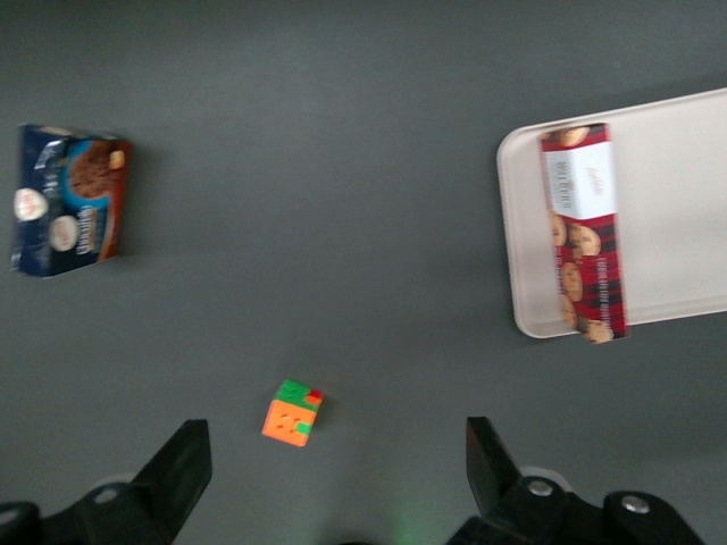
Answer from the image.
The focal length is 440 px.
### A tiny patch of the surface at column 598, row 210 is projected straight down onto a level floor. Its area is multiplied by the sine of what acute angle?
about 82 degrees

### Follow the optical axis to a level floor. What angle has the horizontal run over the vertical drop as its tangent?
about 15 degrees

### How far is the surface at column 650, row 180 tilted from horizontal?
about 0 degrees

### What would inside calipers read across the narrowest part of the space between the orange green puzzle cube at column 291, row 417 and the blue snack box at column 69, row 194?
about 11 inches

